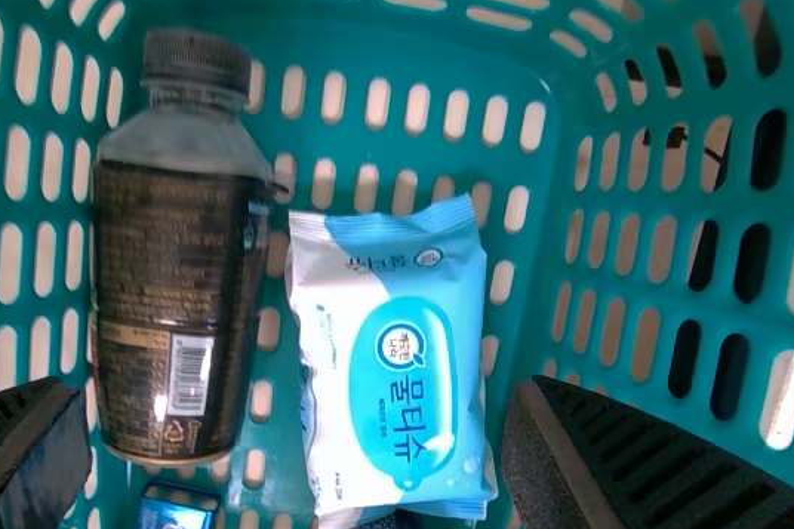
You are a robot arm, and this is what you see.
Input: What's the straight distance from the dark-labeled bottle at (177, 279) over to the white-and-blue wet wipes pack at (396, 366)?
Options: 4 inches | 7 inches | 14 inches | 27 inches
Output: 4 inches
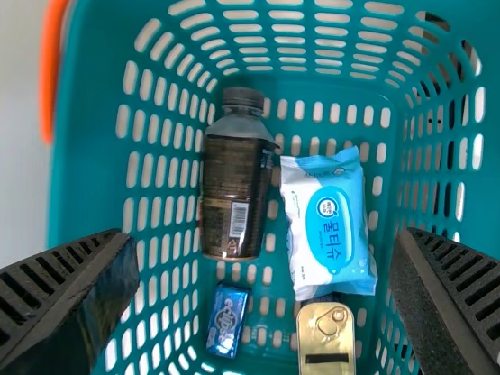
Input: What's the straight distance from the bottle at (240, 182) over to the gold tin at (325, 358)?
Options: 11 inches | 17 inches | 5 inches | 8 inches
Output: 8 inches
